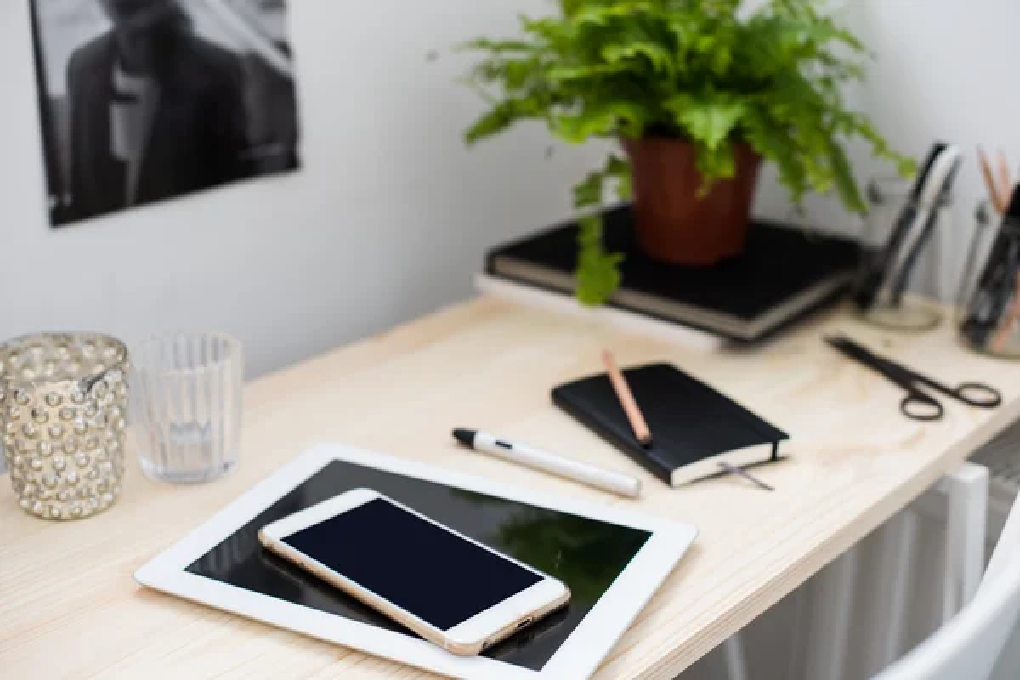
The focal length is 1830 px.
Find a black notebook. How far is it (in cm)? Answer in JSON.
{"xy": [697, 289], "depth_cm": 137.7}
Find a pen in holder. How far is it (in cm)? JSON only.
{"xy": [898, 252], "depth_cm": 139.7}
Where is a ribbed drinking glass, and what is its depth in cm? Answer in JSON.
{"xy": [189, 405], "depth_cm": 115.2}
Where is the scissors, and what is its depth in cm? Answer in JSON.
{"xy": [915, 383], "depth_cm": 130.2}
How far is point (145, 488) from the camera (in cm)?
116.1
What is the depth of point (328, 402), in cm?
126.9
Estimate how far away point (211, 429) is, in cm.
116.1
